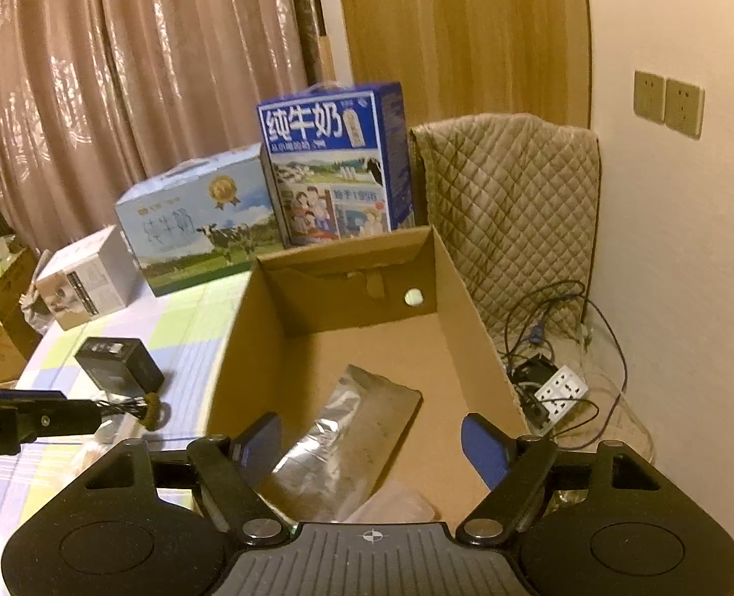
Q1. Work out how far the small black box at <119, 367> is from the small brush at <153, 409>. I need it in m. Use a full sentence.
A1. The Euclidean distance from the small black box at <119, 367> to the small brush at <153, 409> measures 0.076 m.

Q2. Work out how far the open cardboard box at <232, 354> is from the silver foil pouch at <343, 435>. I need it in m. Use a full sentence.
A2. The Euclidean distance from the open cardboard box at <232, 354> to the silver foil pouch at <343, 435> measures 0.123 m.

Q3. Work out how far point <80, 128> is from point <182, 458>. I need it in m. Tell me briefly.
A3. The Euclidean distance from point <80, 128> to point <182, 458> measures 1.835 m.

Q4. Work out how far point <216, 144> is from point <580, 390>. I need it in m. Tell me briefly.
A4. The Euclidean distance from point <216, 144> to point <580, 390> measures 1.547 m.

